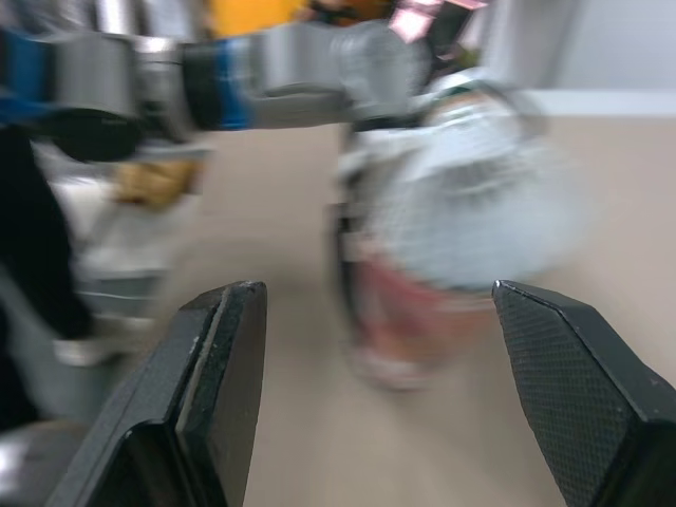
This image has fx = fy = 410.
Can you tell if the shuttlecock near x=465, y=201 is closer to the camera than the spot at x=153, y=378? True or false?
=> False.
